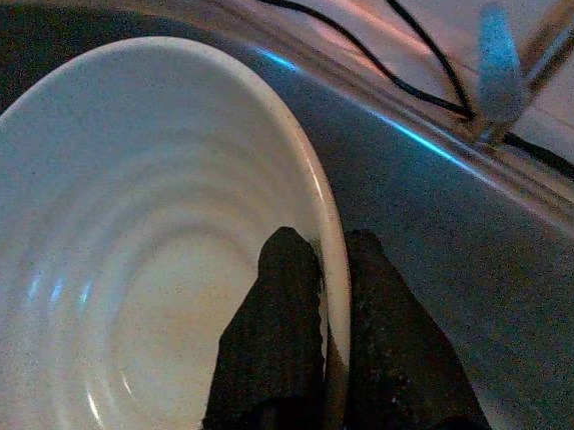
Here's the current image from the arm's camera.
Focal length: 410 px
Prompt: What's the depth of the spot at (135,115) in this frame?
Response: around 0.137 m

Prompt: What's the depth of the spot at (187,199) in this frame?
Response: around 0.143 m

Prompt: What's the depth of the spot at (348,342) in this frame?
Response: around 0.068 m

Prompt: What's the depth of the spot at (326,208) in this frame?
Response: around 0.078 m

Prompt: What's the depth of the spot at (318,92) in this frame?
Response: around 0.293 m

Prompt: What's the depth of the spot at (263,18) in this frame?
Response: around 0.326 m

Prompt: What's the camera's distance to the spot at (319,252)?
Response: around 0.079 m

